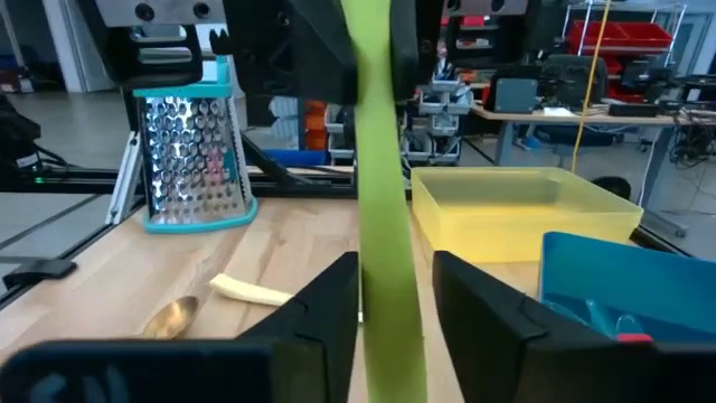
(1) How far does the hand have to reach forward to get level with the cream-handled knife (centimeters)? Roughly is fine.
Solution: approx. 21 cm
(2) What move in the plane at right angles to the fingers makes the tool tip face the cream-handled knife head-on (centimeters)? Roughly is fine.
Solution: 13 cm left, then 15 cm down
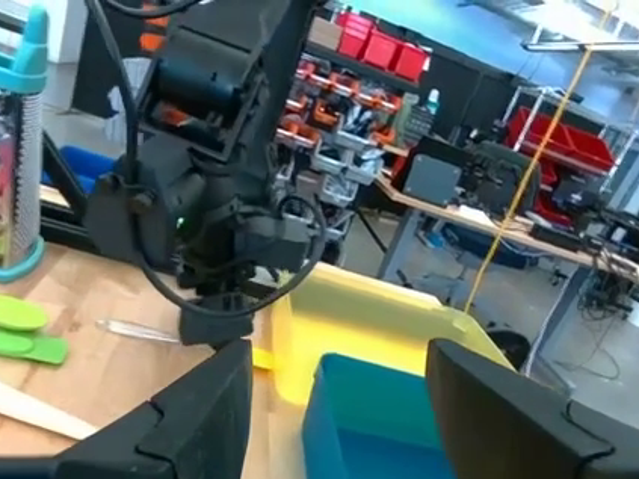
(3) How far does the hand have to reach forward to get level with the light green spoon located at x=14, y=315 (centimeters)? Roughly is fine.
Solution: approx. 27 cm
